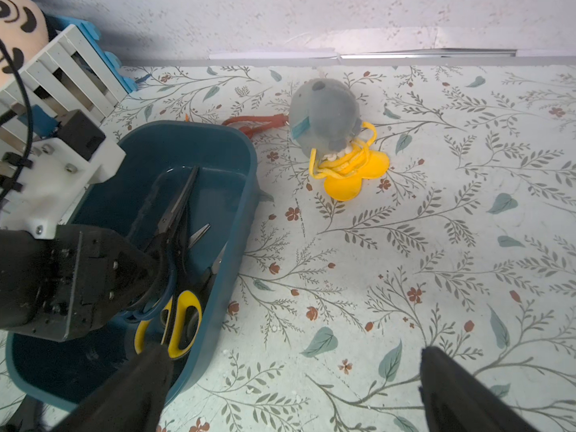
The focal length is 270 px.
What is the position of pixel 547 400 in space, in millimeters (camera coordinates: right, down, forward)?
(201, 133, 206)

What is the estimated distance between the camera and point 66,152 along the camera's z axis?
0.641ft

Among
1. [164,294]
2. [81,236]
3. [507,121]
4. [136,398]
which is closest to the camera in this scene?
[136,398]

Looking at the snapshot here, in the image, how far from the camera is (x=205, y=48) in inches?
18.19

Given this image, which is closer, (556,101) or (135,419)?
(135,419)

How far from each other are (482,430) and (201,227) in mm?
288

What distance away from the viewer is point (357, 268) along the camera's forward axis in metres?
0.267

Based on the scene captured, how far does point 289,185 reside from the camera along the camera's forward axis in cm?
32.0

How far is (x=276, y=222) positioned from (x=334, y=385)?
0.156 meters

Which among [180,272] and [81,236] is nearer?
[81,236]

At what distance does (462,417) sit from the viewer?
0.075 meters

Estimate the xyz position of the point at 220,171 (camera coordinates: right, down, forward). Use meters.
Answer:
(-0.085, -0.053, 0.340)

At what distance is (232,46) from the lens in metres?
0.453

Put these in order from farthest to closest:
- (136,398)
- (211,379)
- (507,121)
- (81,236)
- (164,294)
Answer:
(507,121) > (164,294) > (211,379) > (81,236) > (136,398)

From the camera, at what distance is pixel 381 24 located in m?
0.399

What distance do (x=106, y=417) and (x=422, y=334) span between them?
0.240m

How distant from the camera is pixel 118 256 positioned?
213 millimetres

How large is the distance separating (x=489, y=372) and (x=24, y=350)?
1.257 feet

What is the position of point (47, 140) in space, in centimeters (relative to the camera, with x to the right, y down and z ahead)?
(-17.2, -5.1, 19.2)

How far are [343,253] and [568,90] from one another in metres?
0.339

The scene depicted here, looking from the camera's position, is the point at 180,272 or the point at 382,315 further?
the point at 180,272

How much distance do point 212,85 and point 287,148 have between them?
0.172 metres

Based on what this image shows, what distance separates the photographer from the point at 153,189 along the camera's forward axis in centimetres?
34.4
